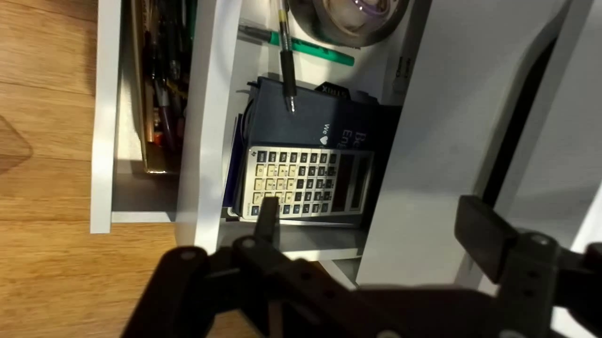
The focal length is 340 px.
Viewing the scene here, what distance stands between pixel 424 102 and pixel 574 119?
111 mm

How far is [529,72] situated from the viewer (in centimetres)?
19.8

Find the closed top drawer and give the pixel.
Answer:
(413, 164)

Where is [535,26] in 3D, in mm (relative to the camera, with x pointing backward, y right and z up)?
(-190, 128, 80)

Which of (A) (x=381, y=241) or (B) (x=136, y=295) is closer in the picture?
(A) (x=381, y=241)

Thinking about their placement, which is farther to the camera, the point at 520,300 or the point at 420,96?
the point at 420,96

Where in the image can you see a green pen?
[325,52]

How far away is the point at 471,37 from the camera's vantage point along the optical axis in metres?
0.228

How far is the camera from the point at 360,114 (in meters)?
0.346

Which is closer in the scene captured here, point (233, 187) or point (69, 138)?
point (233, 187)

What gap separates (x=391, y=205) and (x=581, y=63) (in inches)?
6.35

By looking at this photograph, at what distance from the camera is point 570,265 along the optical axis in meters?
0.112

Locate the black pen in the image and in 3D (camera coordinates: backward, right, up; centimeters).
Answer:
(287, 70), at (-29.5, -1.4, 8.7)

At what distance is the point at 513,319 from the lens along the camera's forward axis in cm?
7.4

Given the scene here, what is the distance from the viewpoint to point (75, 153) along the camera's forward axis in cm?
69.5

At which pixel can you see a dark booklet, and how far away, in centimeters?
(310,115), 32.4 centimeters

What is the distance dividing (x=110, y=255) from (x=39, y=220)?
16.0 centimetres

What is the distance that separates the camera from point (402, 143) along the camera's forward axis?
280 millimetres

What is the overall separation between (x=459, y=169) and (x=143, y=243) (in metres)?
0.784

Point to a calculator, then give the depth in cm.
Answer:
(310, 183), 33.4 cm

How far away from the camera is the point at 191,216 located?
26.5 cm

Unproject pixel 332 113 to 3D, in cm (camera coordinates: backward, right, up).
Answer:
(-33.3, 2.9, 5.5)
